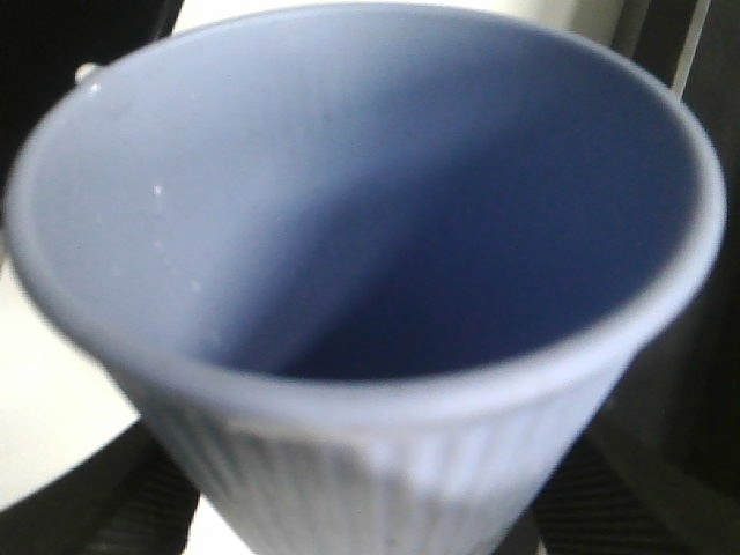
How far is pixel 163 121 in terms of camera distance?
0.092 meters

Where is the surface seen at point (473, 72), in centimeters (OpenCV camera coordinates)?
(1.7, -3.4, 9.9)

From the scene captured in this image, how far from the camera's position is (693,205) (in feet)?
0.197

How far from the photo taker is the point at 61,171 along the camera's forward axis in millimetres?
74

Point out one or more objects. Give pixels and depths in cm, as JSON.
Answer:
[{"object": "pale blue cup", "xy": [360, 290], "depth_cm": 13.6}]

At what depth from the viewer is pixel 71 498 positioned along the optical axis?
73mm

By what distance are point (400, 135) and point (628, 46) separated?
0.806 ft

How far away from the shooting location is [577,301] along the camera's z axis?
9.1 cm

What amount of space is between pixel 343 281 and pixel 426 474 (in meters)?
0.079

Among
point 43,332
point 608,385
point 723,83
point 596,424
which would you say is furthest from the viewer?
point 43,332

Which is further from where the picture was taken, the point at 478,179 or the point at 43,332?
the point at 43,332

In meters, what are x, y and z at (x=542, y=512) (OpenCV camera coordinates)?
(0.031, 0.045, 0.104)

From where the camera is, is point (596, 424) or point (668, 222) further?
point (596, 424)

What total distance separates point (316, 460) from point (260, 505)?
20 mm

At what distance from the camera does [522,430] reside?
0.055 metres

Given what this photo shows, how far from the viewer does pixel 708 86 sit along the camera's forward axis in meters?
0.330

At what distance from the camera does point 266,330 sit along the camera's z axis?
12.9cm
